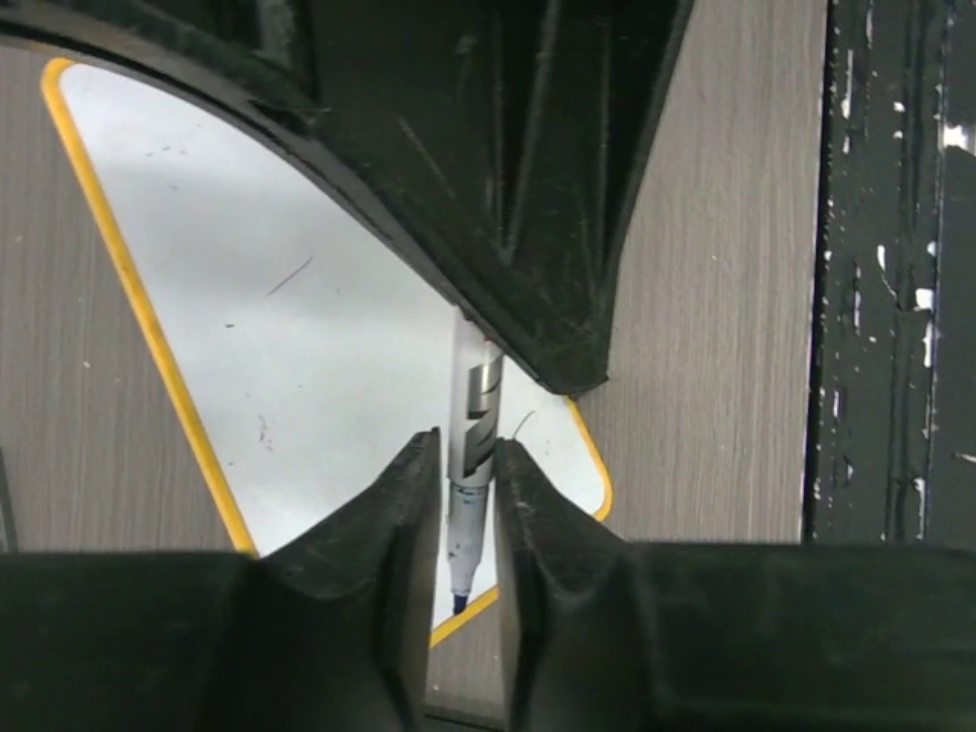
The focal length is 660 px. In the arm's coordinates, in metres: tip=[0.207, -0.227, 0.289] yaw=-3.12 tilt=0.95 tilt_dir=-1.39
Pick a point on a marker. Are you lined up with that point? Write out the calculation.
Marker: at (476, 443)
Spot straight below the gripper: (462, 449)
Error right in the image: about 0.006 m
Error up in the image: about 0.003 m
Image right, in the arm's axes = (cos(yaw), sin(yaw)) = (cos(-3.12), sin(-3.12)) = (-1.000, -0.022)
Image up, in the arm's axes = (-sin(yaw), cos(yaw)) = (0.022, -1.000)
Move = error right * image right + error up * image up = 0.006 * (-1.000, -0.022) + 0.003 * (0.022, -1.000) = (-0.006, -0.003) m
Goal = tip + move = (0.207, -0.227) + (-0.006, -0.003) = (0.201, -0.230) m
Length of the move = sqrt((-0.006)^2 + (-0.003)^2) = 0.007 m
Lined up (within 0.02 m)? 0.007 < 0.02, so yes
